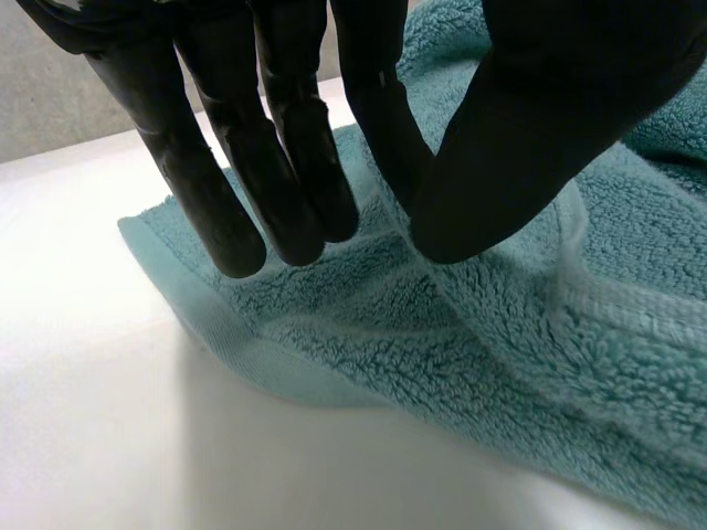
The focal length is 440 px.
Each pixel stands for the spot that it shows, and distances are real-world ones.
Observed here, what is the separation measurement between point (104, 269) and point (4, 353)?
94mm

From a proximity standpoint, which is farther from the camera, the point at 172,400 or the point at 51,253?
the point at 51,253

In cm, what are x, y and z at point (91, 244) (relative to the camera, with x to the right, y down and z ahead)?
(-24.6, -2.3, 40.3)

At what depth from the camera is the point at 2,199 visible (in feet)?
1.598

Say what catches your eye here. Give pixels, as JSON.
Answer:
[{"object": "towel", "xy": [497, 366]}]

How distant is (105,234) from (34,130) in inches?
12.37

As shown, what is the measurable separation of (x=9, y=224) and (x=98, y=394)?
27.9cm

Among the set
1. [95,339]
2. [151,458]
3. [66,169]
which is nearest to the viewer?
[151,458]

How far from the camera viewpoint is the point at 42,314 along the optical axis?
0.340m

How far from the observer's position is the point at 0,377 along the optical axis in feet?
0.973

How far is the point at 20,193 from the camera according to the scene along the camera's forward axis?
1.619ft

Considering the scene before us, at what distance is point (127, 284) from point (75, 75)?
396 mm

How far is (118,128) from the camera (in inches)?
24.28

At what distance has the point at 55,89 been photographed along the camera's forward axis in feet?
1.894

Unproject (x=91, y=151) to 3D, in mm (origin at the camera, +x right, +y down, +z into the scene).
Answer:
(-350, -155, 571)

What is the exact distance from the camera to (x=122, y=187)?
1.590 ft

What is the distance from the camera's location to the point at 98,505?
0.737 ft

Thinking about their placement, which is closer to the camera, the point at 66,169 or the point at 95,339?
the point at 95,339
